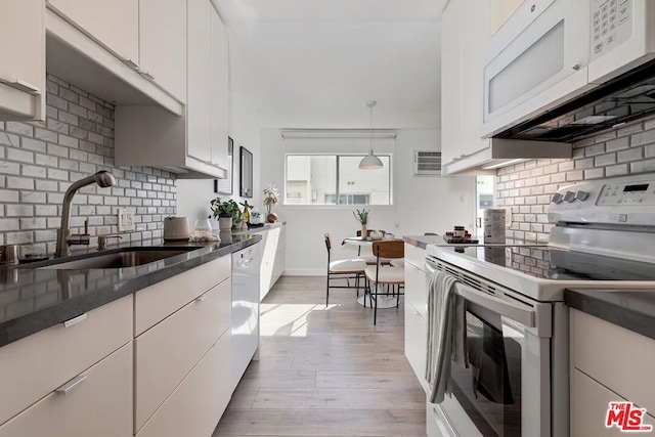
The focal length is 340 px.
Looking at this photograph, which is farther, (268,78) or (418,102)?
(418,102)

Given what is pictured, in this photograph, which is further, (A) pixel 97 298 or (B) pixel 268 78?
(B) pixel 268 78

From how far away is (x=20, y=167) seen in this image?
1228 millimetres

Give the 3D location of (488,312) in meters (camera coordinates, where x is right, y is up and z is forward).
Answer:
(0.49, -0.29, 1.06)

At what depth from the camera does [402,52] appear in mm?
3195

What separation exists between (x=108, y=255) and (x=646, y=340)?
5.81ft

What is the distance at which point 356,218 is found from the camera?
5.95 metres

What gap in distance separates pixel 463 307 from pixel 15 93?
4.65ft

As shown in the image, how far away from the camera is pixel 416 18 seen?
2590 millimetres

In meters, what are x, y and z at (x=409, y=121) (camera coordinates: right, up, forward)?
(1.30, 1.54, 5.45)

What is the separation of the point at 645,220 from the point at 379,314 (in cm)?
276

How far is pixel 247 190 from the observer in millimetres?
4805

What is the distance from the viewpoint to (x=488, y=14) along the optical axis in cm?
175

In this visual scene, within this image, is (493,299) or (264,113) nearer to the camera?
(493,299)

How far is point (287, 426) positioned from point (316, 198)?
4.62 meters

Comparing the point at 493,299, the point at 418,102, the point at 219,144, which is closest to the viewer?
the point at 493,299

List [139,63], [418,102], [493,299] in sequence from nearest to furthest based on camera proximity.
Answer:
[493,299]
[139,63]
[418,102]

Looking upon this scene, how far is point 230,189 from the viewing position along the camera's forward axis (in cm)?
393

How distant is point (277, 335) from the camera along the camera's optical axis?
2998 millimetres

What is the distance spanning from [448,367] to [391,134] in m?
5.08

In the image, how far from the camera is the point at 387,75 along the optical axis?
3705mm

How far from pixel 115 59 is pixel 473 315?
157 cm

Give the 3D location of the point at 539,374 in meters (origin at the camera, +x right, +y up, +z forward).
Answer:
(0.49, -0.36, 0.79)
